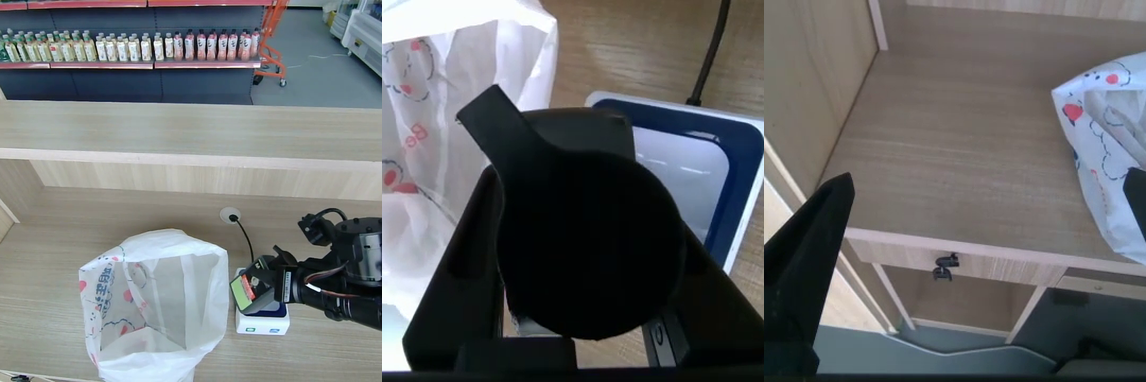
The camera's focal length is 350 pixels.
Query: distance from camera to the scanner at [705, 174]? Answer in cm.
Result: 17.3 cm.
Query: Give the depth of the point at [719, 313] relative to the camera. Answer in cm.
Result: 7.8 cm.
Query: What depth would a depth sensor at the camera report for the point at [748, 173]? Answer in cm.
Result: 16.3 cm.
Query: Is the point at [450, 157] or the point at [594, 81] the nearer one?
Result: The point at [594, 81].
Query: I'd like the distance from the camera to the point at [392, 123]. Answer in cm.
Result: 34.0 cm.
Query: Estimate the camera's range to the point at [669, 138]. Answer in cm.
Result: 17.7 cm.
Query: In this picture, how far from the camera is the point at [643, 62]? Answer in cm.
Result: 25.0 cm.
